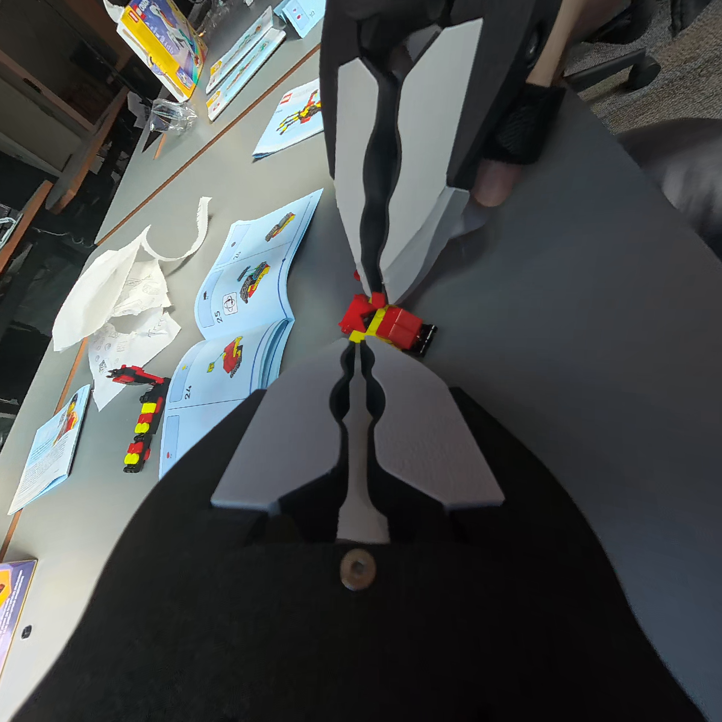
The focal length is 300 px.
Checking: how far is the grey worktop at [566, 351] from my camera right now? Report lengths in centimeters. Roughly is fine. 12
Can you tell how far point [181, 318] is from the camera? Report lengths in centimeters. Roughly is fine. 30
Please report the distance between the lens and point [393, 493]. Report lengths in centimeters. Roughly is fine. 7
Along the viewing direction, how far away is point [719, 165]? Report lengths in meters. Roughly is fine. 0.23
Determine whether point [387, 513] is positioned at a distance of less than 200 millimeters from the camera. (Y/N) Y
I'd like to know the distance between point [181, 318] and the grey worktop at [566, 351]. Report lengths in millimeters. 323
